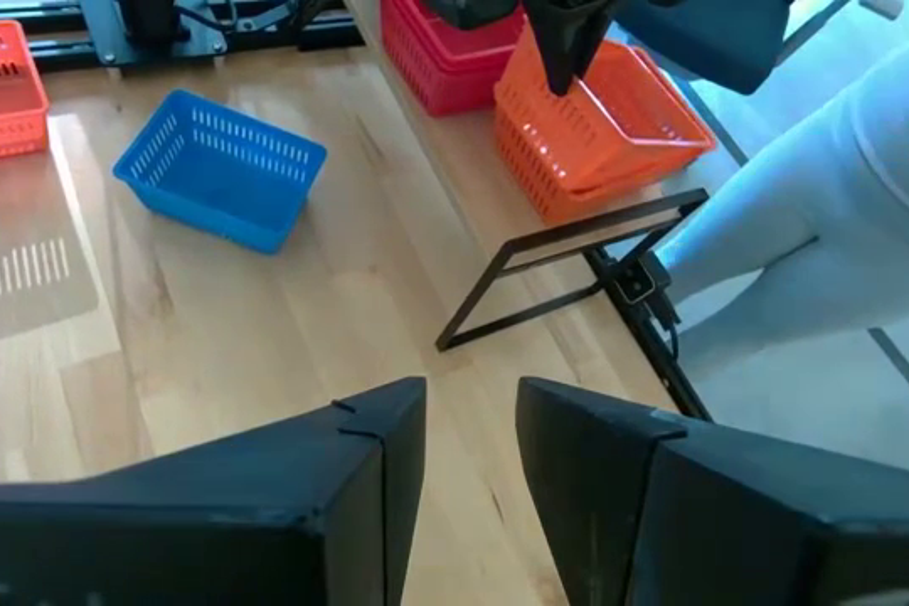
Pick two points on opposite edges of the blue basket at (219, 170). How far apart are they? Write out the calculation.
Physical size ≈ 12.1 cm
Opposite edges: (194, 226), (239, 112)
Size in pixels = sqrt((239 - 194)^2 + (226 - 112)^2) = 123 px
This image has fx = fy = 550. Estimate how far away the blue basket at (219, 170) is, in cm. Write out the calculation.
Depth = focal length * physical size / size in pixels = 550 * 12.1 / 123 = 54.1 cm
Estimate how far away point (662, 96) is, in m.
0.416
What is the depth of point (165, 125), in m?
0.507
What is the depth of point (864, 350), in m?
1.621
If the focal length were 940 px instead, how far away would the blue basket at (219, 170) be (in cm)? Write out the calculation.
Depth = focal length * physical size / size in pixels = 940 * 12.1 / 123 = 92.5 cm
